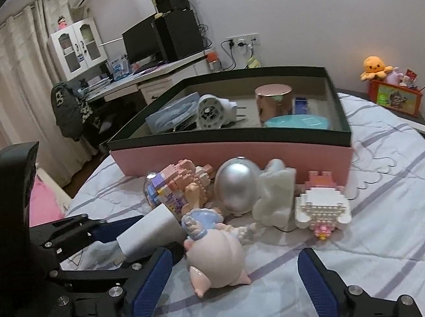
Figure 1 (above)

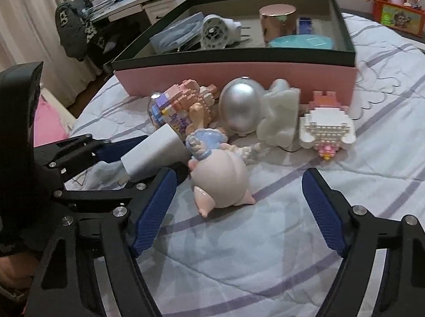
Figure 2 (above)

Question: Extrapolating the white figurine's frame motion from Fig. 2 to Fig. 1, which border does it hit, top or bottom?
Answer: bottom

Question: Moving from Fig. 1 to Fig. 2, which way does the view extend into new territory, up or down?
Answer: down

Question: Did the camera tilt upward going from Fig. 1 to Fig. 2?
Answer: no

